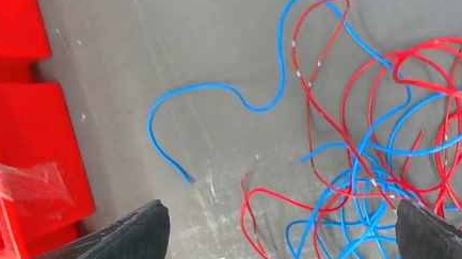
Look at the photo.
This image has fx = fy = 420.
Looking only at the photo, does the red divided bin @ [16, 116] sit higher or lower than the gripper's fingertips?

Higher

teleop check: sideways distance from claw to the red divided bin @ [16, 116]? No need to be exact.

Left by 17cm

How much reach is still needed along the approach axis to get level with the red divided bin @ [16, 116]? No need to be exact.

11cm

